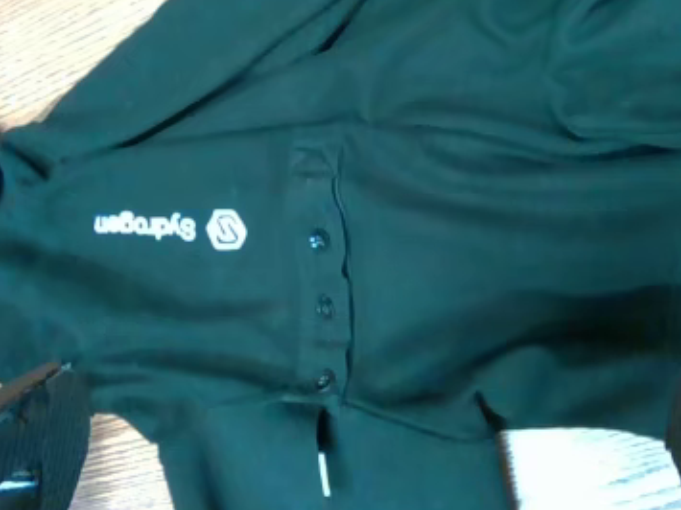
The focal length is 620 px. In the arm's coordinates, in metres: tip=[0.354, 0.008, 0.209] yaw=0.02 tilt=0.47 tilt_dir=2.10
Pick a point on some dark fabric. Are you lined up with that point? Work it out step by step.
Dark fabric: pixel (543, 231)
Spot straight below the gripper: (485, 233)
Error right in the picture ≈ 0.027 m
Error up in the picture ≈ 0.002 m
Picture right, in the arm's axes = (cos(yaw), sin(yaw)) = (cos(0.02), sin(0.02)) = (1.000, 0.020)
Picture up, in the arm's axes = (-sin(yaw), cos(yaw)) = (-0.020, 1.000)
Move = error right * picture right + error up * picture up = 0.027 * (1.000, 0.020) + 0.002 * (-0.020, 1.000) = (0.027, 0.003) m
New position = tip + move = (0.354, 0.008) + (0.027, 0.003) = (0.381, 0.011) m
Length of the move = sqrt(0.027^2 + 0.003^2) = 0.027 m
Lined up (within 0.02 m)? 0.027 >= 0.02, so no
